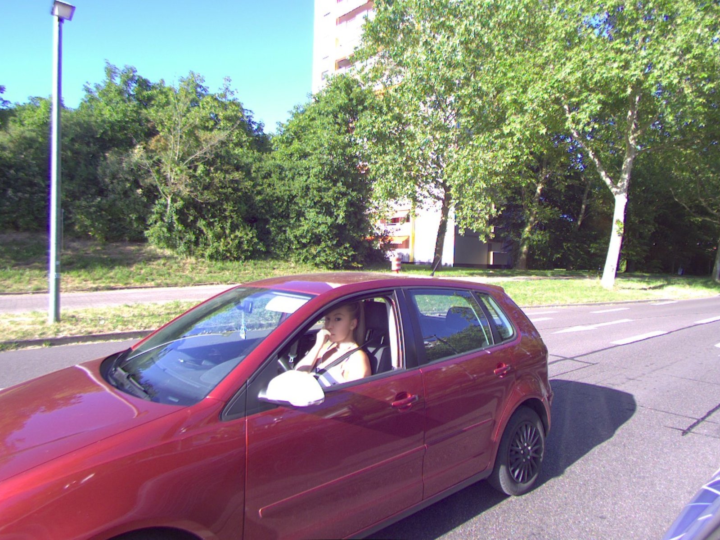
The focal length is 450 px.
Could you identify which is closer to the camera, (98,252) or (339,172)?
(98,252)

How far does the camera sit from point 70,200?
738 inches

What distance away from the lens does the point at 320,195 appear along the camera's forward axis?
22.7 m

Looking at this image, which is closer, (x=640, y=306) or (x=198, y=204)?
(x=640, y=306)

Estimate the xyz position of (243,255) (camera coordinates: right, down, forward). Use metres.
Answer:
(-5.35, -0.64, 20.36)

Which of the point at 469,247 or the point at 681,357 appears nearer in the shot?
the point at 681,357

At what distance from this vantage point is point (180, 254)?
748 inches

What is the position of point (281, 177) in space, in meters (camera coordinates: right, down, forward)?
(-4.03, -4.59, 22.89)

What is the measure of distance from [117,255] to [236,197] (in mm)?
5827

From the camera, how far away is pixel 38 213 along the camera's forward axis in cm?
1803

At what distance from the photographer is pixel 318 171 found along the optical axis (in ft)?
74.4

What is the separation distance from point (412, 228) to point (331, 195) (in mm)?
26677

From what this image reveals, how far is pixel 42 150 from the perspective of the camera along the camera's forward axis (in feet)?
60.1

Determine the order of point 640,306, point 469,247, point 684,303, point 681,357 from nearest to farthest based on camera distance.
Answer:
point 681,357 → point 640,306 → point 684,303 → point 469,247

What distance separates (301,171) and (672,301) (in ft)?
59.8

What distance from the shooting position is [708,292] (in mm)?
25134

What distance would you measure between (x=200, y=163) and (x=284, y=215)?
5.02 metres

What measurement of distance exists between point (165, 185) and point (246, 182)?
3752 mm

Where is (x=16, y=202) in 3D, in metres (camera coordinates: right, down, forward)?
(-13.57, -2.56, 17.55)

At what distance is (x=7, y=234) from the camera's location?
56.5ft

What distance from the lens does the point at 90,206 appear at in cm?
1848

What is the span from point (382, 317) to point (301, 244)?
18523 mm

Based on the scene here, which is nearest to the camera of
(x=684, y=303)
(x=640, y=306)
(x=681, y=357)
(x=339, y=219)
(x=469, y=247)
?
(x=681, y=357)
